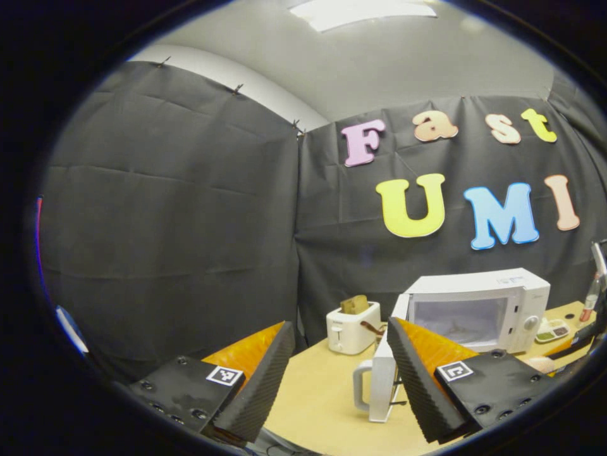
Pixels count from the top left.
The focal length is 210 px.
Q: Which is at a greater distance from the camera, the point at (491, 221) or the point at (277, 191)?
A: point at (277, 191)
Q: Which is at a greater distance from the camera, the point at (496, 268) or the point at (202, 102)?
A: point at (202, 102)
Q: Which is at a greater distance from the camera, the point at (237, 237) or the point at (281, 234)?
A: point at (281, 234)
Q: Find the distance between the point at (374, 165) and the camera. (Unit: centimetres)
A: 104.2
